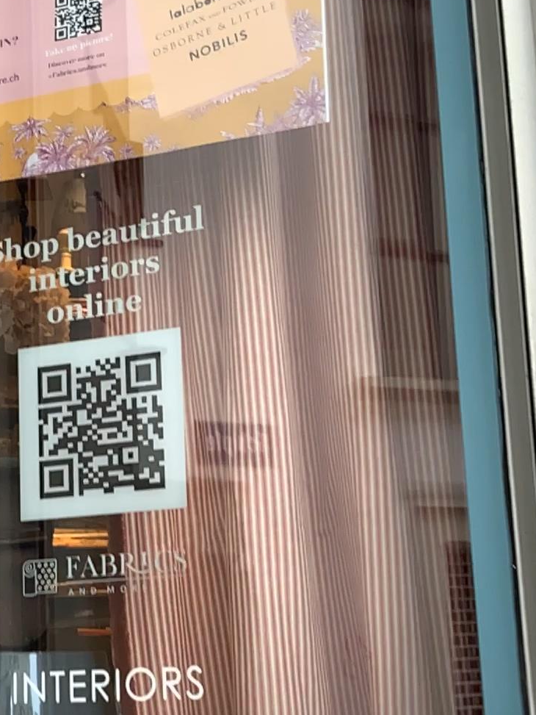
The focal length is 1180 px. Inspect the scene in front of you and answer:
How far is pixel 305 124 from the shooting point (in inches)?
58.6

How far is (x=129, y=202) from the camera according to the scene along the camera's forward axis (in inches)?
59.9

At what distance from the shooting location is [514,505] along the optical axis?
1138 millimetres

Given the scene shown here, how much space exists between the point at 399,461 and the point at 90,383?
39 centimetres

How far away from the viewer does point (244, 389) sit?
1.40 m

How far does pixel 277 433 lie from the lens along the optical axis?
1394 mm

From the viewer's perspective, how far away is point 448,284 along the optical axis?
123 cm

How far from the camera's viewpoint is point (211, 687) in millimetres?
1381

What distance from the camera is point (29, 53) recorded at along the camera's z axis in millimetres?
1479

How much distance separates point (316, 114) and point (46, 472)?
0.55 meters

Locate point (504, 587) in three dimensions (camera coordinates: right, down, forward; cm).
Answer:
(22, 22, 113)

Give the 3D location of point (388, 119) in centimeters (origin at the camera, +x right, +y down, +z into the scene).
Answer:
(16, -31, 162)

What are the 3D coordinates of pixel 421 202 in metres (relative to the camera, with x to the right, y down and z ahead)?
(0.20, -0.20, 1.62)

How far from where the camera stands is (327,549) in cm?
142
